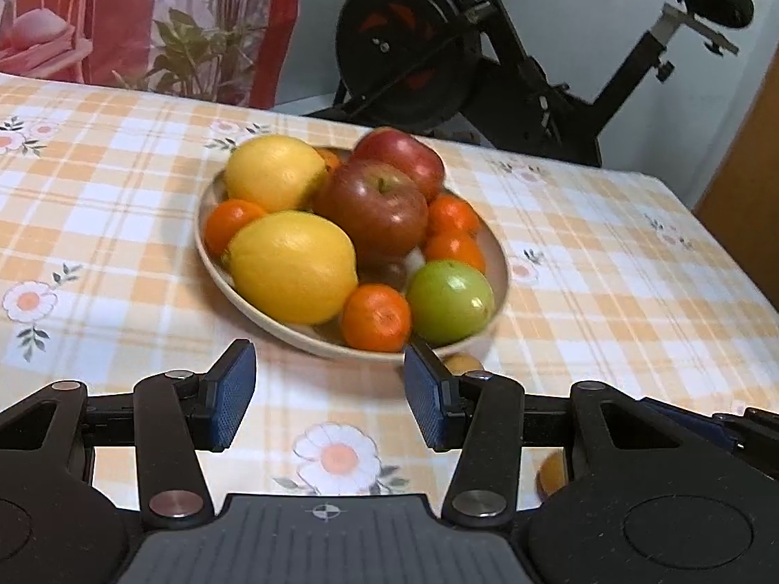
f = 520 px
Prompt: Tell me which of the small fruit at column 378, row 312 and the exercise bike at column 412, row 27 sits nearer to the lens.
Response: The small fruit is nearer the lens.

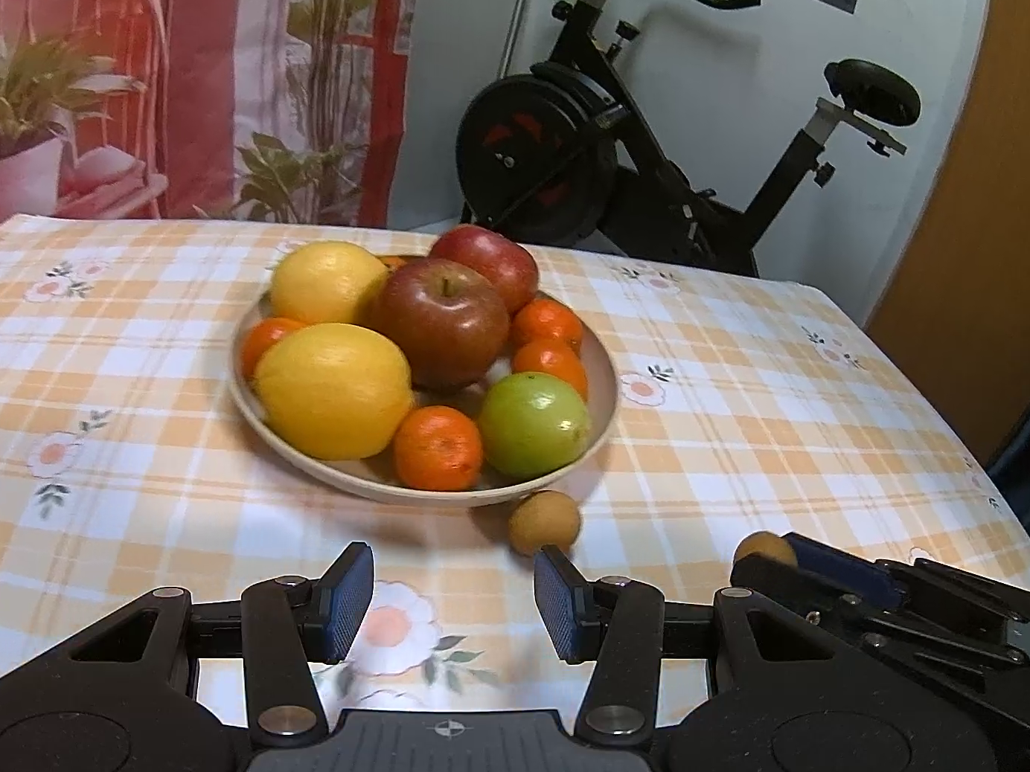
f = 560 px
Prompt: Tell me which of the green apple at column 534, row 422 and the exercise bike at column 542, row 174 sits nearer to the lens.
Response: The green apple is nearer the lens.

